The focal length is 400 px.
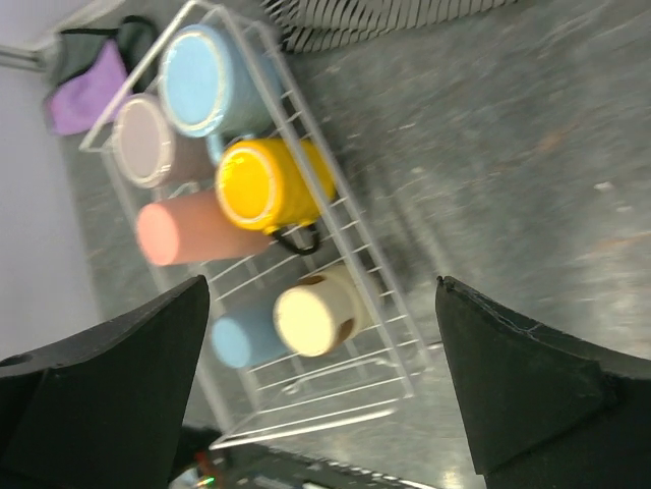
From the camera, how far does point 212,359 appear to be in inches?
25.17

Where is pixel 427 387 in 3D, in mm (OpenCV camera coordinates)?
(115, 159, 443)

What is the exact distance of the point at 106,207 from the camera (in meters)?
0.731

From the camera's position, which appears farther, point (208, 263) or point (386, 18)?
point (208, 263)

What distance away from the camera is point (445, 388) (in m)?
0.432

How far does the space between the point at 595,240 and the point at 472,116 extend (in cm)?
15.3

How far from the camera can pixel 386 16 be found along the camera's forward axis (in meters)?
0.378

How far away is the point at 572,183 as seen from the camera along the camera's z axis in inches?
13.25

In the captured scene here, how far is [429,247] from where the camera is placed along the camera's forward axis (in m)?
0.414

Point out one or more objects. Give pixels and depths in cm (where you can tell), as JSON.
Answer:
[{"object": "cream cup", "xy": [310, 314], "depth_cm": 34.6}, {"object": "rack", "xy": [336, 418]}]

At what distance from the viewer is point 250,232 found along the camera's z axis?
433 mm

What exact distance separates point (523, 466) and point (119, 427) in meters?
0.089

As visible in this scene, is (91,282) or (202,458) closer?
(202,458)

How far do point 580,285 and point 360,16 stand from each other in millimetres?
324

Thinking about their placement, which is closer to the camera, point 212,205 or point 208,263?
point 212,205

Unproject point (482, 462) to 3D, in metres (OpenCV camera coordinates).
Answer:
(0.043, 0.059, 0.108)

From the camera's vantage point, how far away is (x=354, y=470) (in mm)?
519

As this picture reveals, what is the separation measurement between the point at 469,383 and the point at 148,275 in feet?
2.229
